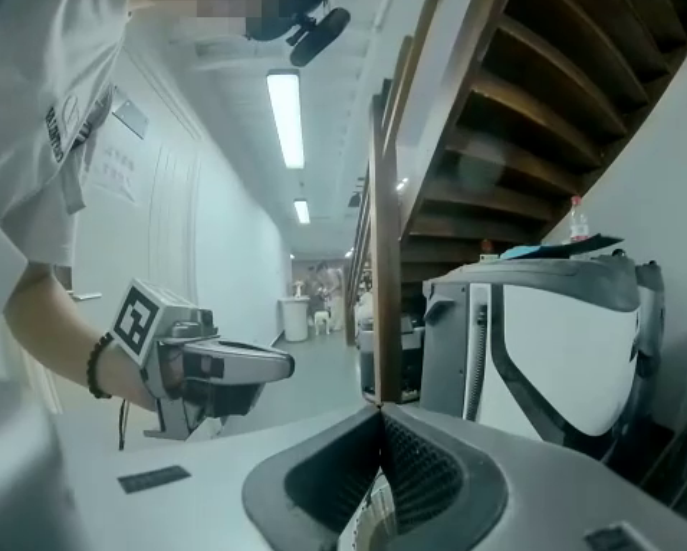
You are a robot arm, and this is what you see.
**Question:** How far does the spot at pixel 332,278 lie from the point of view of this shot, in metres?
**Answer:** 4.19 m or so.

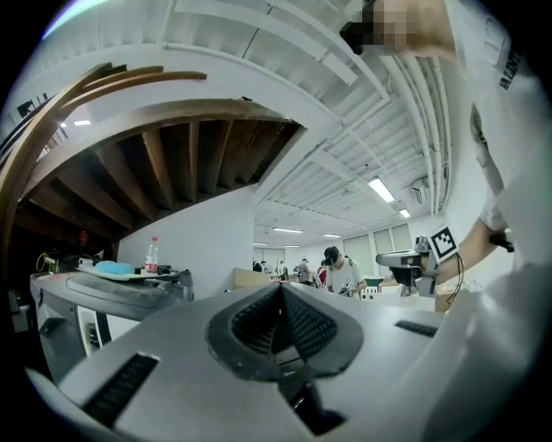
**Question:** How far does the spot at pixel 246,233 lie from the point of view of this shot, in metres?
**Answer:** 1.91 m or so.

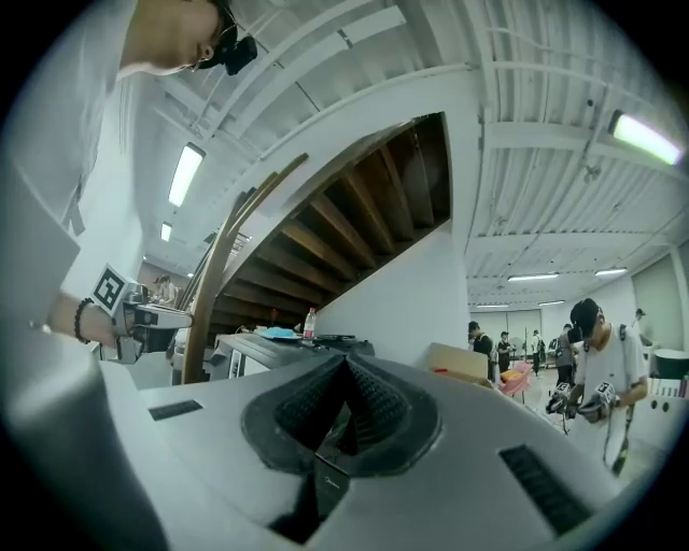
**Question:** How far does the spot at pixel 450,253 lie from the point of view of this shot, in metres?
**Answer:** 1.65 m or so.

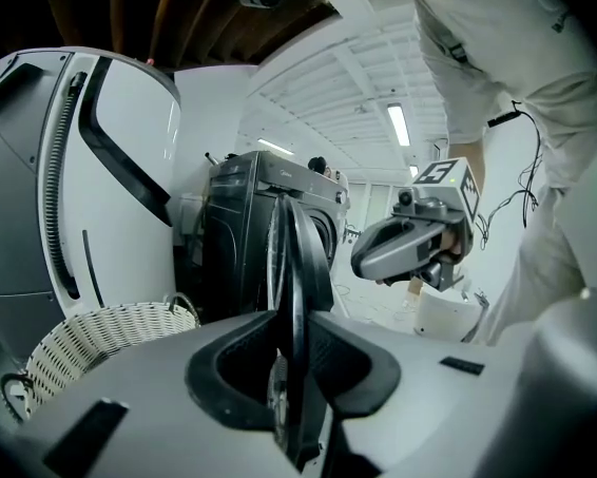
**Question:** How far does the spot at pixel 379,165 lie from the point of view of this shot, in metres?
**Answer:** 4.41 m or so.

